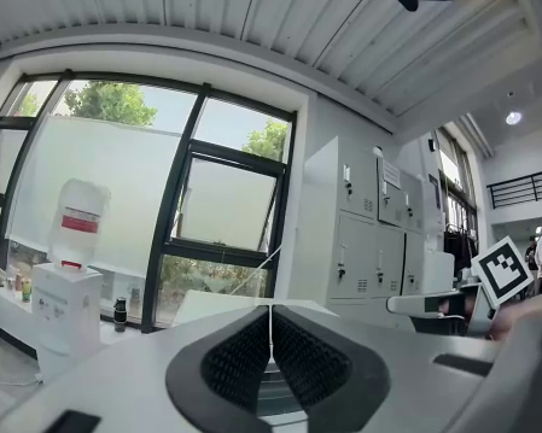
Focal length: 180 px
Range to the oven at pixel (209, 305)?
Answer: approximately 41.6 cm
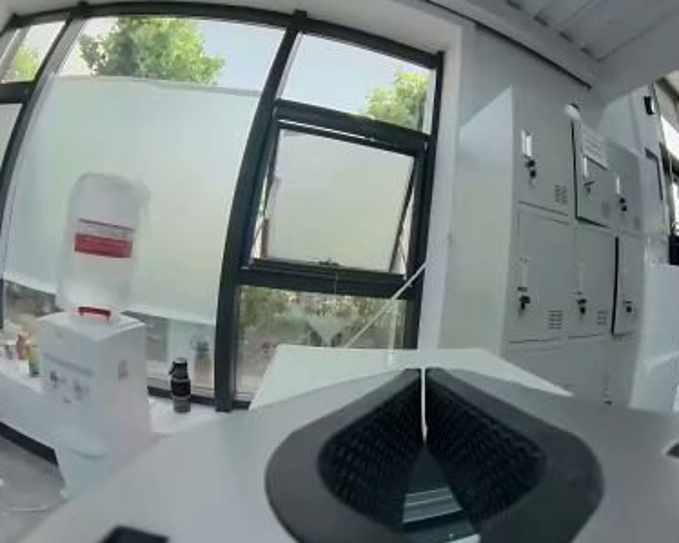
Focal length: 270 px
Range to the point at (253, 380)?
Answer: approximately 148.8 cm
